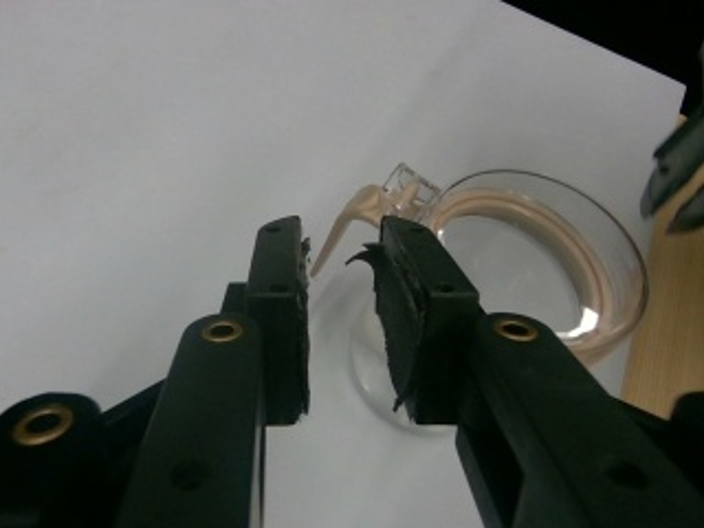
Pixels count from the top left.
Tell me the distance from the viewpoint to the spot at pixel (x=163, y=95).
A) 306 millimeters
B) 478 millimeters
A

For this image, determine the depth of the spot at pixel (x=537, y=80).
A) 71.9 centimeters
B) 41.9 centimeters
B

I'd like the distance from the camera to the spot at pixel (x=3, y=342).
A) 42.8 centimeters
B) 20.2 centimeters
B

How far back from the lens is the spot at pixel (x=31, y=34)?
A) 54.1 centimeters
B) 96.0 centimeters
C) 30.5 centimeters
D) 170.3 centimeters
C

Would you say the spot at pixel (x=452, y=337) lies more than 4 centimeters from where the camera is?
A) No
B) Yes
B

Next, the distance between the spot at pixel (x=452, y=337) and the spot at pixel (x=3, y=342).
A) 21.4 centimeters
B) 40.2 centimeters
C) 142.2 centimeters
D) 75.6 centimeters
A

